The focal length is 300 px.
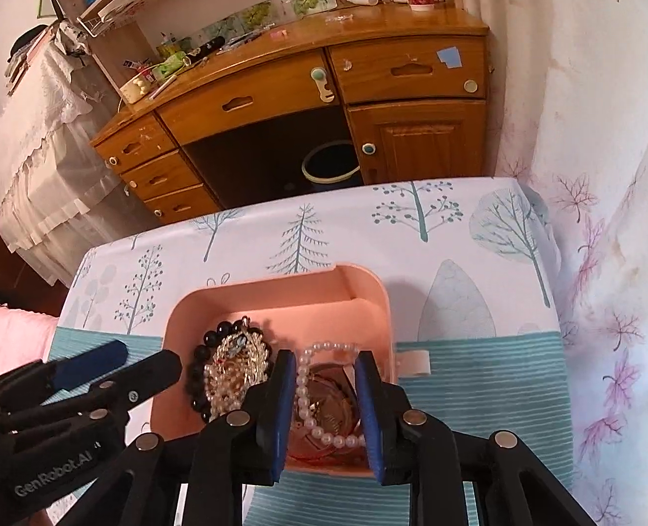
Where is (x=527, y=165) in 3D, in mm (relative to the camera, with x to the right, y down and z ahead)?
(404, -204, 485)

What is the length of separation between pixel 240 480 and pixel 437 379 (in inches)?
6.42

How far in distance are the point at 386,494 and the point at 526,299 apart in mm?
174

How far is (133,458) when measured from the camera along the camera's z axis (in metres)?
0.053

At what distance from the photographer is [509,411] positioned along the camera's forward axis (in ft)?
0.514

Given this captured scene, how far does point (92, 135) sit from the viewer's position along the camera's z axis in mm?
825

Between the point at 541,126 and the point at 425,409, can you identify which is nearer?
the point at 425,409

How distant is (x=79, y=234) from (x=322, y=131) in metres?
1.178

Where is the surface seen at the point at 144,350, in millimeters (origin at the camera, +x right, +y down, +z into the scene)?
(-191, 90, 273)

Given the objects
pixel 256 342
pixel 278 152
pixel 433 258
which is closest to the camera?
pixel 256 342

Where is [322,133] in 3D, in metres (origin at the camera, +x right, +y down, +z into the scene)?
(-0.006, -0.496, 1.089)

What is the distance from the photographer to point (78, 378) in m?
0.126

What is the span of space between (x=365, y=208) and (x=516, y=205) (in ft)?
0.491

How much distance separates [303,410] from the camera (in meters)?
0.167

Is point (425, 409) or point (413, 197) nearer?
point (425, 409)

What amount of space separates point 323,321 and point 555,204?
429mm

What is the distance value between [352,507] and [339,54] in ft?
2.340

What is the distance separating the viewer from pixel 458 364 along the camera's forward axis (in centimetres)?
18.7

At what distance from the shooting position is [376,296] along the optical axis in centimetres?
20.8

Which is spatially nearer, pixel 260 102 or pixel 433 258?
pixel 433 258

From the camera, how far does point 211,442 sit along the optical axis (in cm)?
6.4

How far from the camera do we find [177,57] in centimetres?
86.3

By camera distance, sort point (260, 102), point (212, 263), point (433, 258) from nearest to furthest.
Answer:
1. point (433, 258)
2. point (212, 263)
3. point (260, 102)
